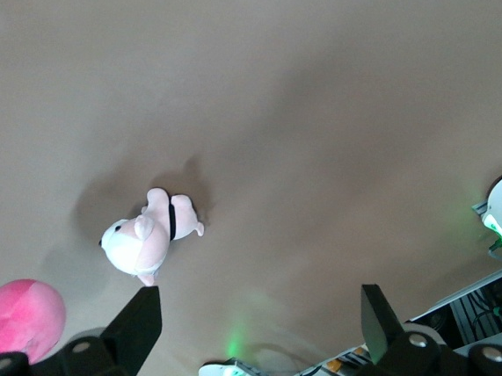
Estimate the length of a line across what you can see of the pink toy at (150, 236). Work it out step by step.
Actual size ≈ 18.2 cm
Endpoints: (118, 269), (188, 199)
Size in the image = √((188 − 118)² + (269 − 199)²) = 99 px
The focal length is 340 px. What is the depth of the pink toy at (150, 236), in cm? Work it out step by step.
Depth = focal length × actual size / size in the image = 340 × 18.2 / 99 = 62.5 cm
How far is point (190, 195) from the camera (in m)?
0.715
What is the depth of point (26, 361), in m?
0.101
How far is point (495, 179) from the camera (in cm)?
62.6
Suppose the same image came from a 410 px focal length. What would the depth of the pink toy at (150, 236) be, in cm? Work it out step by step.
Depth = focal length × actual size / size in the image = 410 × 18.2 / 99 = 75.4 cm
